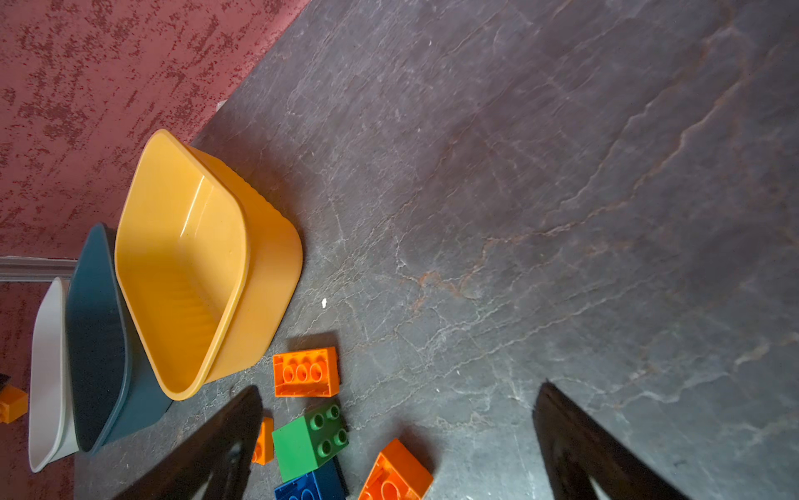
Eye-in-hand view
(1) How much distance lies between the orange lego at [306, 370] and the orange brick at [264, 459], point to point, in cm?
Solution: I'd say 9.2 cm.
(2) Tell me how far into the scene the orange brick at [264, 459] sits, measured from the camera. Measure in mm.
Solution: Approximately 242 mm.
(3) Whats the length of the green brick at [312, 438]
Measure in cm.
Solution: Probably 5.0 cm.
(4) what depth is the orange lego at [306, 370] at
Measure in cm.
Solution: I'd say 22.3 cm.
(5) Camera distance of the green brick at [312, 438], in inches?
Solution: Roughly 7.5 in.
